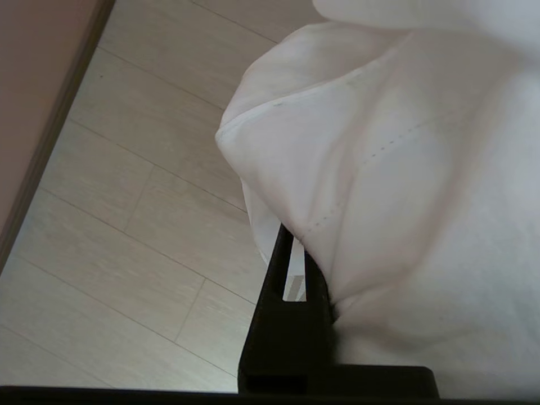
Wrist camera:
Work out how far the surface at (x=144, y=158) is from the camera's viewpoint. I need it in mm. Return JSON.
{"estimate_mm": 979}
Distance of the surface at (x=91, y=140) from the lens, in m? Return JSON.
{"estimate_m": 1.005}
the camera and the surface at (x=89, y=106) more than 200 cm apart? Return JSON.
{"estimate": false}
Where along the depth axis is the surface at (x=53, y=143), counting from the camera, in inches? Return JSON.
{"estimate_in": 40.0}
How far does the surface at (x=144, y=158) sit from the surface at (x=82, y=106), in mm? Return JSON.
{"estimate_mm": 223}
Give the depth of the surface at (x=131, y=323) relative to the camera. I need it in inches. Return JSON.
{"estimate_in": 39.4}
